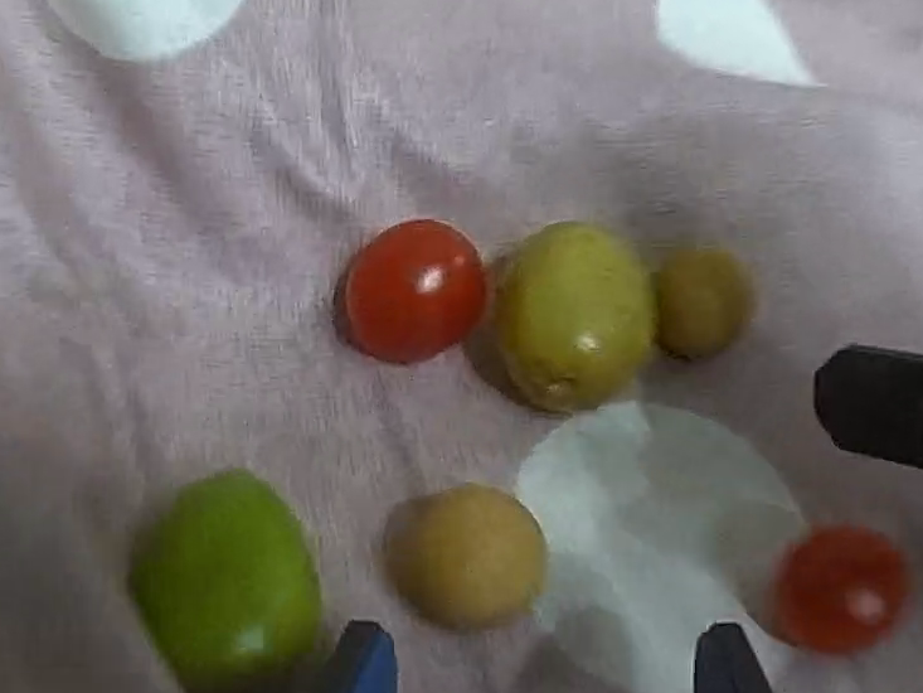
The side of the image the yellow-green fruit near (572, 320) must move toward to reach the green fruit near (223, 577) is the left.
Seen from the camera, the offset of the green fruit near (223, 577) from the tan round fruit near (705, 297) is 8.9cm left, 5.7cm down and 6.4cm back.
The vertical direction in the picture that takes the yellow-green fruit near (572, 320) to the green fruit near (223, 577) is down.
